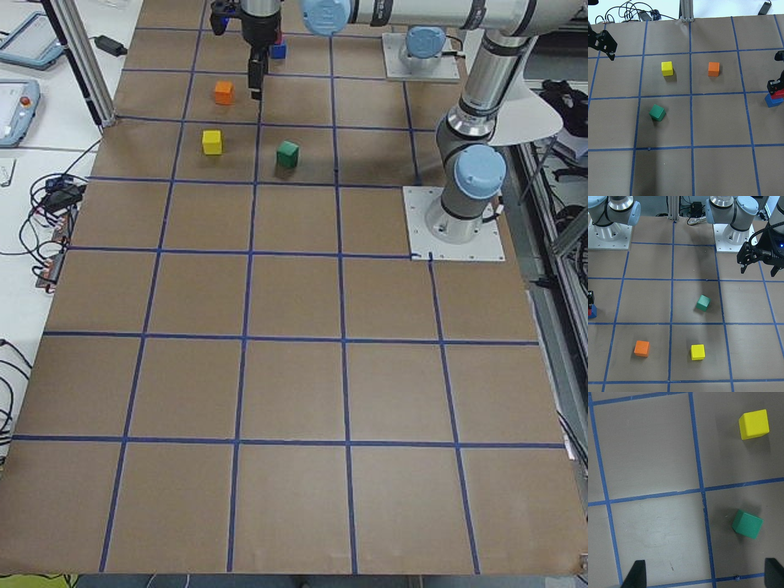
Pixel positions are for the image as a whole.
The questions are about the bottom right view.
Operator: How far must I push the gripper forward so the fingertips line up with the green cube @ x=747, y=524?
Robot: 11.2 inches
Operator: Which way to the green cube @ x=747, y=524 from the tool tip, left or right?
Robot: right
